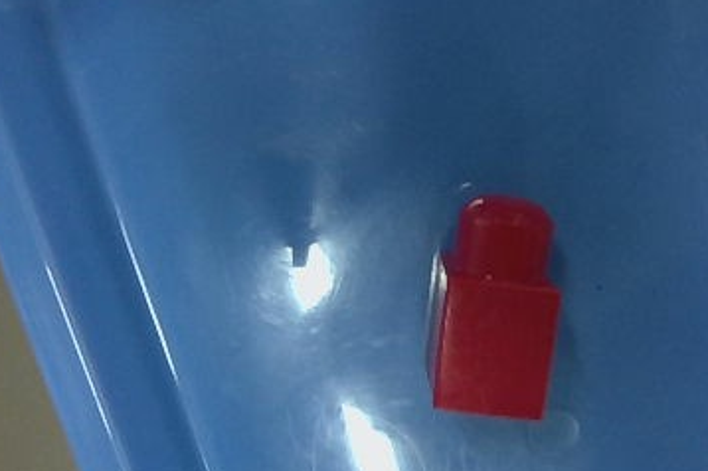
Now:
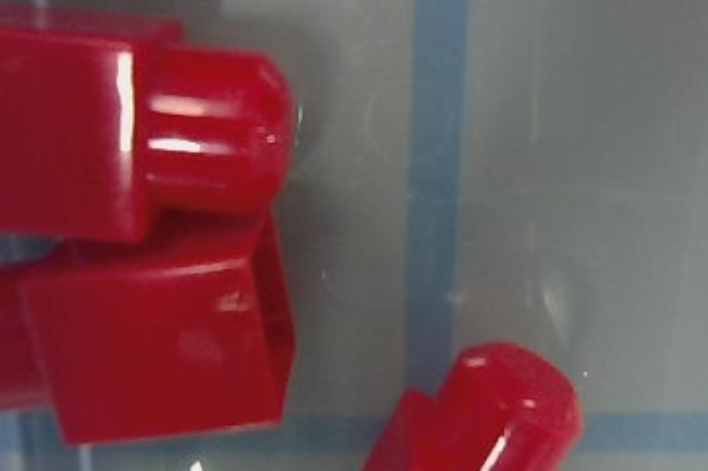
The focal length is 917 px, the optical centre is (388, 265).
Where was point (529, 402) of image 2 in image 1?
moved
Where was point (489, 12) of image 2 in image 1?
out of view
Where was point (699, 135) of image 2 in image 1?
out of view
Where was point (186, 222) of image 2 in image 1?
out of view
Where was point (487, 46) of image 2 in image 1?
out of view
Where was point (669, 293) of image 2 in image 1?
out of view
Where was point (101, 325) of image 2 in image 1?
out of view
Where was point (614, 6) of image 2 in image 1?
out of view
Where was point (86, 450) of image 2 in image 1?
out of view
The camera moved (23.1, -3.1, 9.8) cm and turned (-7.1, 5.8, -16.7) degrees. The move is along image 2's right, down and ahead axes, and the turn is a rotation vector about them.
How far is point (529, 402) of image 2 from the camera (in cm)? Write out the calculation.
In image 1: it moved, so can't triangulate
Estimated depth ≈ 16.3 cm
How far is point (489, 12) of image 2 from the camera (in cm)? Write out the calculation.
In image 1: out of view, so can't triangulate
Estimated depth ≈ 16.4 cm
